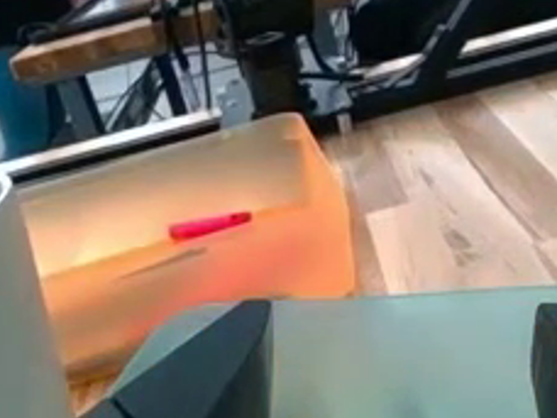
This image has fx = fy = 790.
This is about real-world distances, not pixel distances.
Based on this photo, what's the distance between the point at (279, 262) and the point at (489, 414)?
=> The distance is about 16.3cm.
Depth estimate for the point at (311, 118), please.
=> Looks like 72.6cm.
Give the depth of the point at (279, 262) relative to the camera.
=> Roughly 45.1cm.
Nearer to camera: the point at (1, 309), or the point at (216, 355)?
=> The point at (216, 355), by the look of it.
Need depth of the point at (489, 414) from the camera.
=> 32.5cm from the camera.
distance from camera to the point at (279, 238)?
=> I'd estimate 44.7cm.
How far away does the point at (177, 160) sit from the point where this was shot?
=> Approximately 60.7cm.
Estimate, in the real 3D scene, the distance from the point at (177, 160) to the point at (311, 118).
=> It's about 16.6cm.
